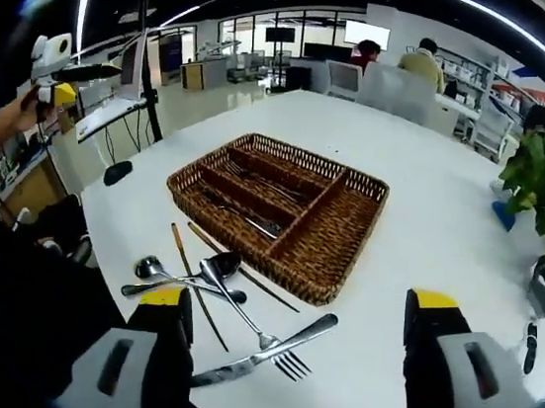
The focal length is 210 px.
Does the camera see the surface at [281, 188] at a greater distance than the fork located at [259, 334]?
Yep.
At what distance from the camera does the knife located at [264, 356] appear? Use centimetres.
Its depth is about 20.0cm.
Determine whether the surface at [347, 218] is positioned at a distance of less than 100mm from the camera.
Nope.
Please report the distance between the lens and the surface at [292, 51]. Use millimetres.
4365mm.
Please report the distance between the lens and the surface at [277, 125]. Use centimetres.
I'd say 66.2cm.
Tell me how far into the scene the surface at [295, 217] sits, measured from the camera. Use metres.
0.306m, roughly.
